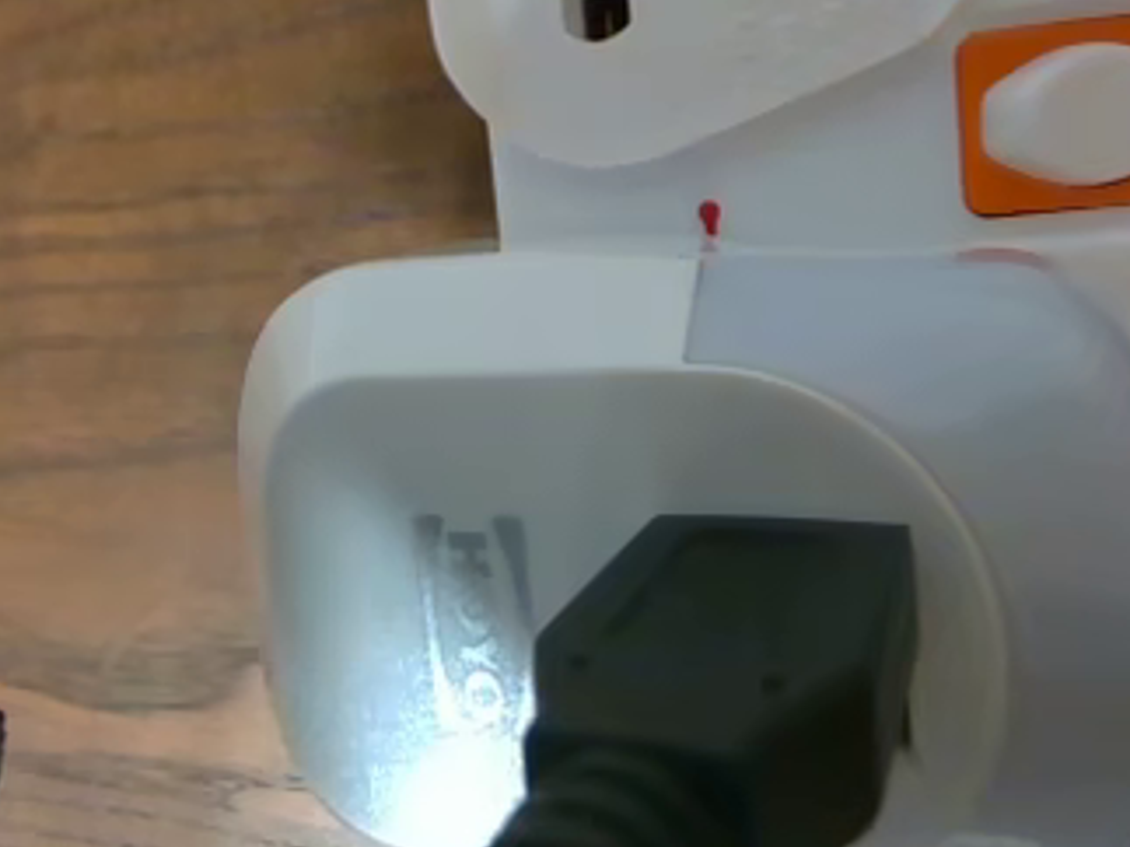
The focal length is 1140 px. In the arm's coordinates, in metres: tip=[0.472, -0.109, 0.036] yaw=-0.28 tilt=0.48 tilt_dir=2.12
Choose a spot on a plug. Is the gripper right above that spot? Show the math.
Plug: at (729, 652)
Where the gripper would land: (469, 695)
Offset right in the image ≈ 0.025 m
Offset up in the image ≈ 0.021 m
Image right, in the arm's axes = (cos(yaw), sin(yaw)) = (cos(-0.28), sin(-0.28)) = (0.961, -0.276)
Image up, in the arm's axes = (-sin(yaw), cos(yaw)) = (0.276, 0.961)
Move = offset right * image right + offset up * image up = 0.025 * (0.961, -0.276) + 0.021 * (0.276, 0.961) = (0.030, 0.013) m
New position = tip + move = (0.472, -0.109) + (0.030, 0.013) = (0.502, -0.096) m
Length of the move = sqrt(0.030^2 + 0.013^2) = 0.033 m
Lined up (within 0.02 m)? 0.033 >= 0.02, so no
